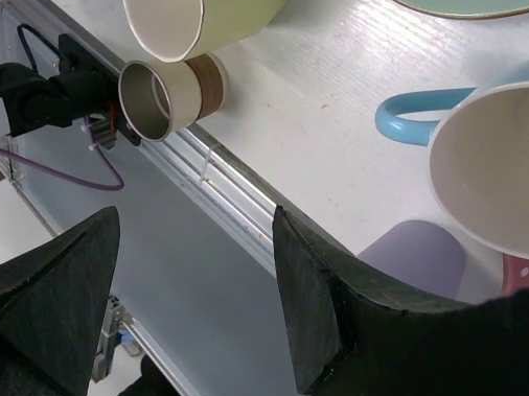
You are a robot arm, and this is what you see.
Holding the light blue mug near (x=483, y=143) still, which way must the gripper be shifted, left or right as the camera sees it, to end up at the light blue mug?
A) left
B) right
=> B)
If I slice the image with a vertical cut through the gripper, which piece, right or left, would contain the light blue mug?
A) right
B) left
=> A)
